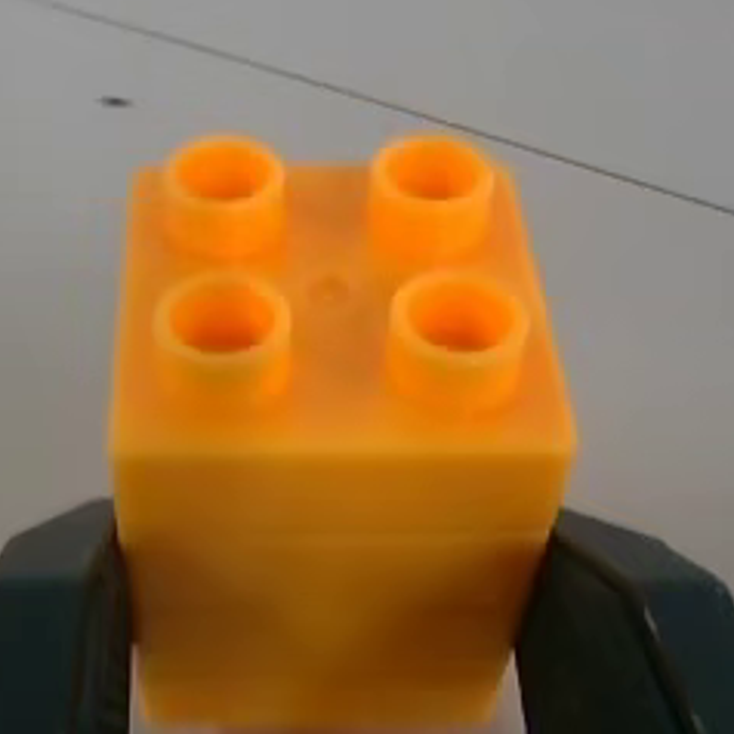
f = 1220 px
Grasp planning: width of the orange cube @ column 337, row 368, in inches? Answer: 1.2 in
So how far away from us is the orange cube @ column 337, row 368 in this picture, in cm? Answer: 8.5 cm
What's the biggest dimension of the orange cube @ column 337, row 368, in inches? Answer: 1.8 in
